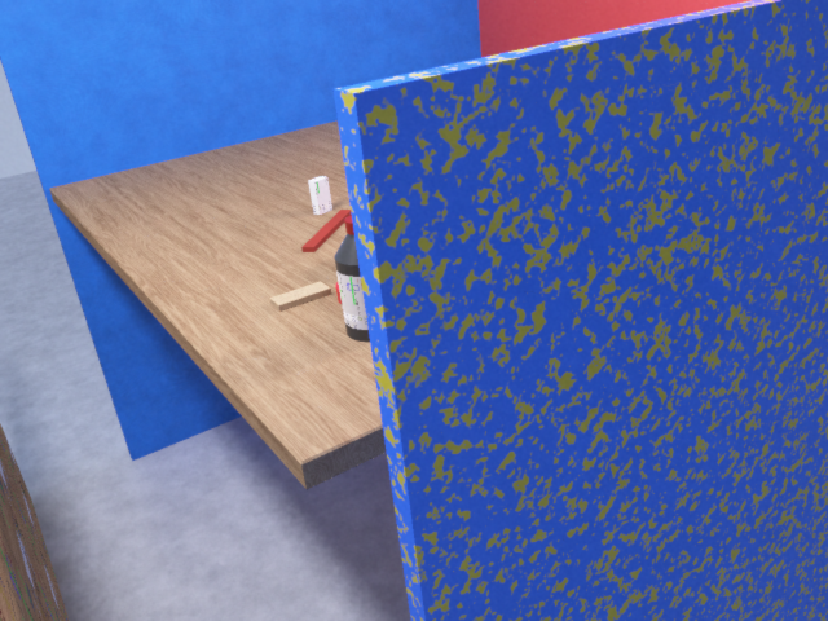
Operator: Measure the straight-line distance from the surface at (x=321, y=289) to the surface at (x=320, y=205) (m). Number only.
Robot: 0.319
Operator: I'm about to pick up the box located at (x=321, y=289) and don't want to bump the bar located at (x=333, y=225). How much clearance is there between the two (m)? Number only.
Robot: 0.128
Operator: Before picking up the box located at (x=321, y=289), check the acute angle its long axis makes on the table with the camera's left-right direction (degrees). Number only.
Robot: 32
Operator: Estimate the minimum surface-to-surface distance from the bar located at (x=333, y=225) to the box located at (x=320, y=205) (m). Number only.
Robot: 0.029
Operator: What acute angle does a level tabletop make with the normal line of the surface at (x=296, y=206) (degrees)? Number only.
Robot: 90
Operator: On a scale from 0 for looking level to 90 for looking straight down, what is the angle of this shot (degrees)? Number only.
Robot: 26
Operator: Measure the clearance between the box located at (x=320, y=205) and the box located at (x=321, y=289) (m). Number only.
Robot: 0.290
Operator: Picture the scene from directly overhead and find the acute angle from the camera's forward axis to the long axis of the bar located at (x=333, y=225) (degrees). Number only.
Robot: 18
